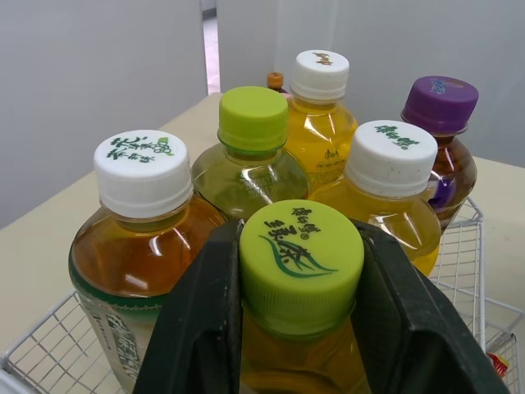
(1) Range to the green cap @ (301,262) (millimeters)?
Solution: 74
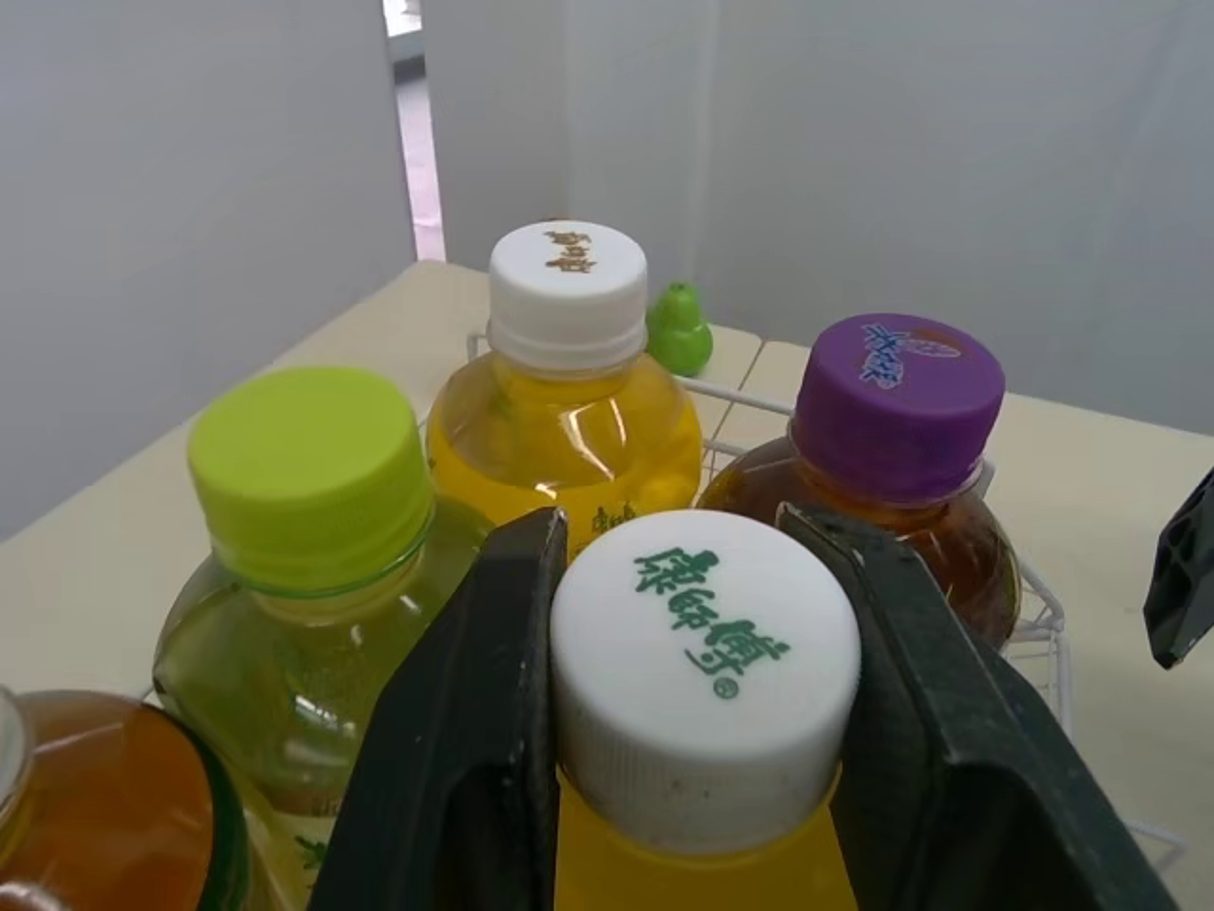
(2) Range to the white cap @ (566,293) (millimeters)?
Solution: 138
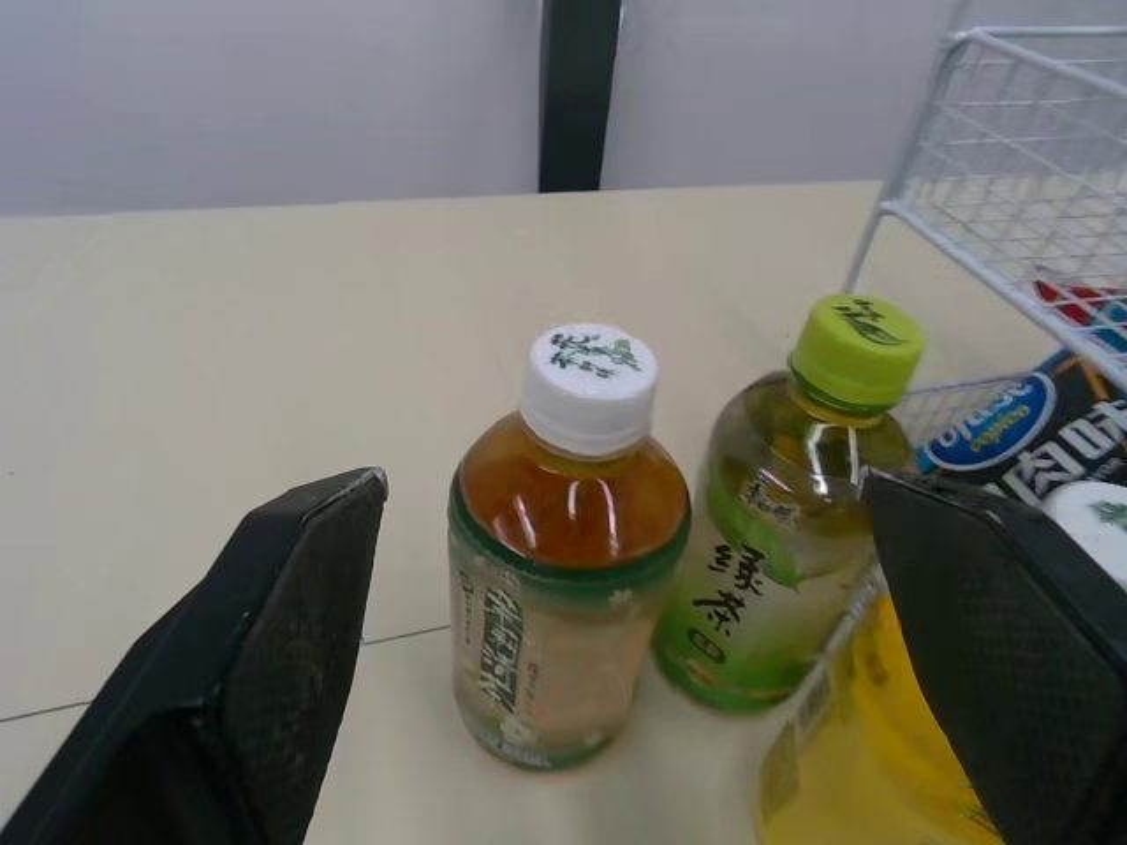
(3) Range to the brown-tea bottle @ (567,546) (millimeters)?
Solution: 164
